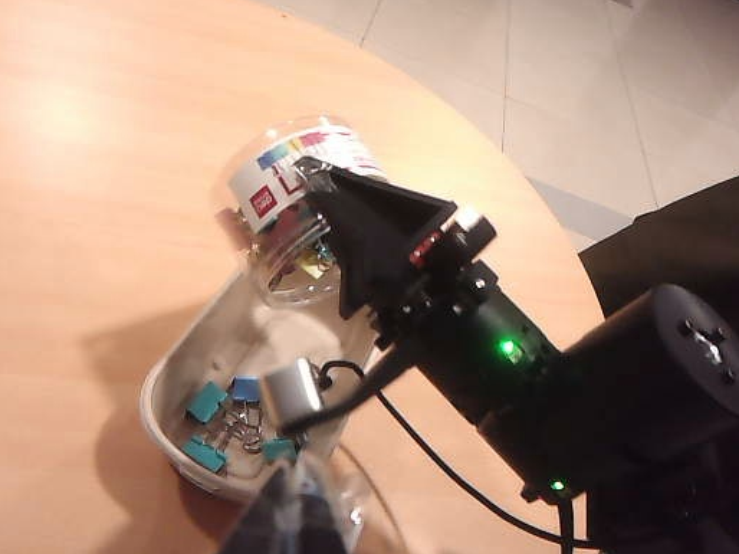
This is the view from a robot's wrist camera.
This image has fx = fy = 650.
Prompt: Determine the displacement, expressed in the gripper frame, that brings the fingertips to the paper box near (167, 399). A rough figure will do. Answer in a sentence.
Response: It's 10 centimeters left, 20 centimeters down and 23 centimeters forward in the gripper's frame.

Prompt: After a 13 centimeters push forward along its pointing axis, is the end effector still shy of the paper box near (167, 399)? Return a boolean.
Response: True

